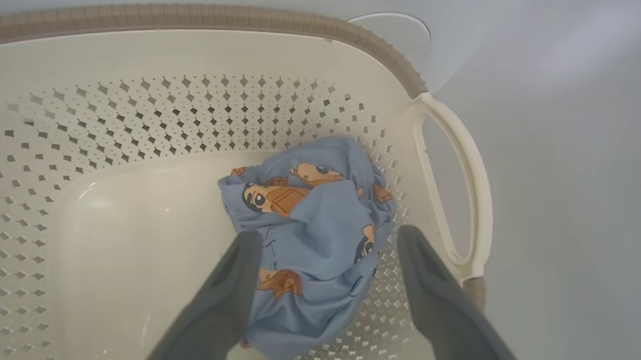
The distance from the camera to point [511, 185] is 36.1 cm.
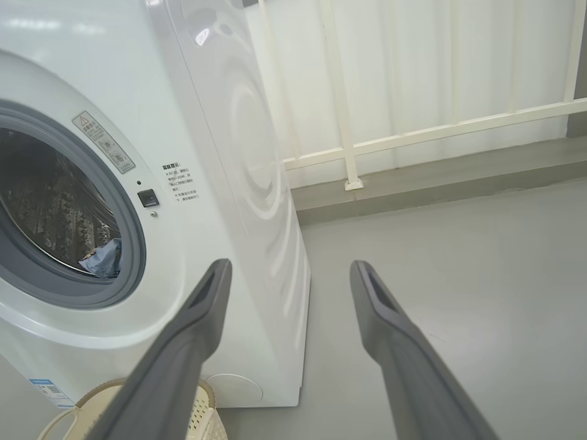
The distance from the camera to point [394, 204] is 117.4 cm.
